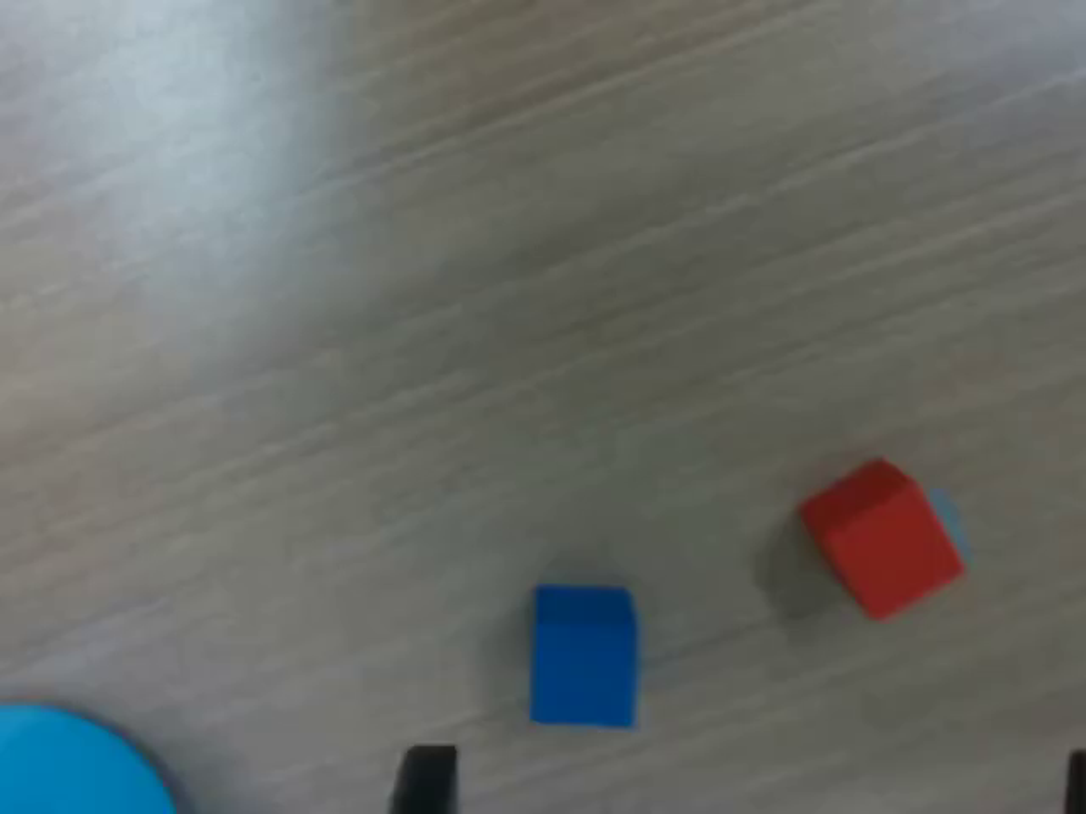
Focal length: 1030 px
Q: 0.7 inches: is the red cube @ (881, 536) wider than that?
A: Yes.
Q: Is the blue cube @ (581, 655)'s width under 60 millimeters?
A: Yes.
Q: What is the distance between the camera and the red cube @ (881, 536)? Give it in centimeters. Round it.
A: 24 centimeters.
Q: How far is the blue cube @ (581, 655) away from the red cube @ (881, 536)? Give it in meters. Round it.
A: 0.08 meters.
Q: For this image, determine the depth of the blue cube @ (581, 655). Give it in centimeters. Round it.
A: 25 centimeters.
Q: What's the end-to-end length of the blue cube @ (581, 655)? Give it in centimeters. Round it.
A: 4 centimeters.
